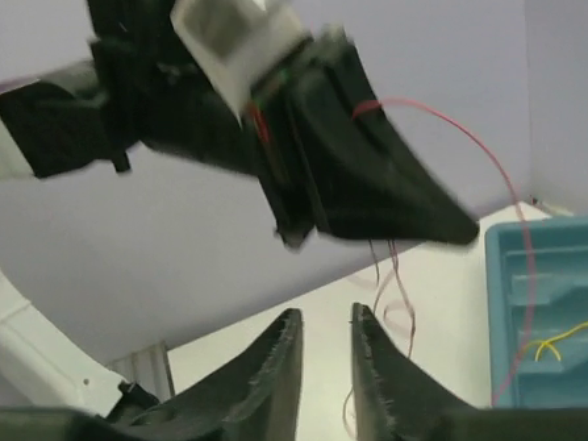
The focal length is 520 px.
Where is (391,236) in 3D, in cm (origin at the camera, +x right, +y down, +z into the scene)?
(5.2, 0.8, 27.4)

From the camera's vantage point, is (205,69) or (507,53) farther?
(507,53)

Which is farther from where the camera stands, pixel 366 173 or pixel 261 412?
pixel 366 173

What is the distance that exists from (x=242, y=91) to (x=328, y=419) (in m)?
0.491

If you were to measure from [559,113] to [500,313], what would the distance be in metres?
0.444

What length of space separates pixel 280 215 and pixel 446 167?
0.693m

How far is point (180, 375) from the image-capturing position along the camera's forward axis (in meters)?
0.773

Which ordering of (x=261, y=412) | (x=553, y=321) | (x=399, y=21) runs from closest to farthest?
(x=261, y=412) < (x=553, y=321) < (x=399, y=21)

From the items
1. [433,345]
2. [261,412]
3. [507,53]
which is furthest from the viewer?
[507,53]

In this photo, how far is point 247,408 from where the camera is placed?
7.6 centimetres

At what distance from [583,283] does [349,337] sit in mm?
607

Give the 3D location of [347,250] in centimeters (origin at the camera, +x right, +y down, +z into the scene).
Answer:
(9.5, 5.3, 90.3)

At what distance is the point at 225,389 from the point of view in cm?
8.7

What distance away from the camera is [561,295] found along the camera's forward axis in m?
0.618

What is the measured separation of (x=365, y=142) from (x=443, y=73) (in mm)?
651

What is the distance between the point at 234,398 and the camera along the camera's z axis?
82 millimetres

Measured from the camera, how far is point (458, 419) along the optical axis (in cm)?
3.1

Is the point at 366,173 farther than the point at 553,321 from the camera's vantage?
No

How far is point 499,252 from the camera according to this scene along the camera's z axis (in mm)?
692

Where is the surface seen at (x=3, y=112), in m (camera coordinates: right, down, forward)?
(-0.178, -0.066, 0.339)

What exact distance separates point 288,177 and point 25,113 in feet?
0.596

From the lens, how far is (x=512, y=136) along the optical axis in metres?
0.932

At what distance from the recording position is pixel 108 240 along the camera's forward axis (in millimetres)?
766
